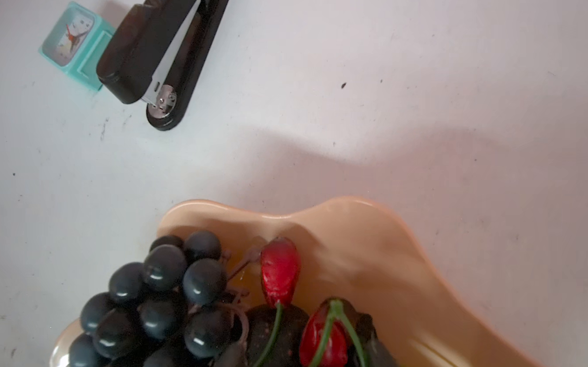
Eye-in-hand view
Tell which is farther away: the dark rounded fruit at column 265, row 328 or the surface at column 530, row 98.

The surface at column 530, row 98 lies farther out.

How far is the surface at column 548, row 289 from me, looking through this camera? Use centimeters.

I'd estimate 15 centimeters.

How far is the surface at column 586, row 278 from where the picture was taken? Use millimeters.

Around 141 millimeters.

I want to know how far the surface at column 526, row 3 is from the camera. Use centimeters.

The surface at column 526, row 3 sits about 18 centimeters away.

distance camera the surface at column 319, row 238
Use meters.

Roughly 0.14 meters from the viewpoint.

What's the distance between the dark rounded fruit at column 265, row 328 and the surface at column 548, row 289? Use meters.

approx 0.14 meters

